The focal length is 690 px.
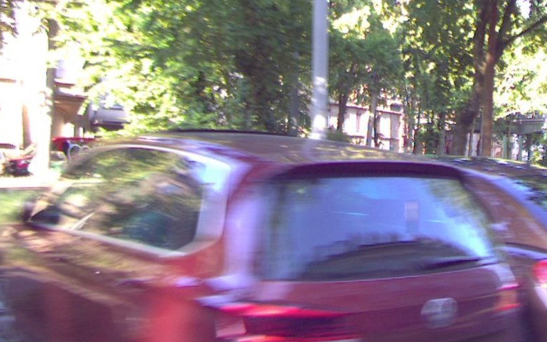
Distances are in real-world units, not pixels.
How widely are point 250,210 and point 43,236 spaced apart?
1.97 meters

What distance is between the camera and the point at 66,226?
398 centimetres

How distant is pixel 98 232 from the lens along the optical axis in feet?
11.9

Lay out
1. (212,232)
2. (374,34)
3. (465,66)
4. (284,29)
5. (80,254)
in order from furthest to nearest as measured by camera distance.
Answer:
(374,34) → (465,66) → (284,29) → (80,254) → (212,232)

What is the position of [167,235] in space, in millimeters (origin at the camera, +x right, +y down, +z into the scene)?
(-444, 261, 2967)

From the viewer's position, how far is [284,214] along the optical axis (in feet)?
8.27

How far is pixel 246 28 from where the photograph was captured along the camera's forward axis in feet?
43.4

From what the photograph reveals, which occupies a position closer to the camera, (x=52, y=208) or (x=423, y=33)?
(x=52, y=208)

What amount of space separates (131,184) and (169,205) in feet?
1.44

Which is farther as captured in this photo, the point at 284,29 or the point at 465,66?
the point at 465,66

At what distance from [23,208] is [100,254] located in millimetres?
1192

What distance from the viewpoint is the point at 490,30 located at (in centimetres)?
1628

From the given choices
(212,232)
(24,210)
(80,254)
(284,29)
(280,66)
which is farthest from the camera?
(280,66)

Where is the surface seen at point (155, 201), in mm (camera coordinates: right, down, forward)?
(-521, 128, 3142)

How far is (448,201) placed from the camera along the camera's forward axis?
9.43 feet

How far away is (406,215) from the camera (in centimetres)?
269

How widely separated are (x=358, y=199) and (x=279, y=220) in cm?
36

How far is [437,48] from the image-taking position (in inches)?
824

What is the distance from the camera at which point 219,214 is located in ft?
8.91

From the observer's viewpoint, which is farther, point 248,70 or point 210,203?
point 248,70

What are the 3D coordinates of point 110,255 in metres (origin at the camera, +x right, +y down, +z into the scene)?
(-0.75, 0.37, 3.27)

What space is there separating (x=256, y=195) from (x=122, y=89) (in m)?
15.9

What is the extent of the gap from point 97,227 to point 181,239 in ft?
2.84
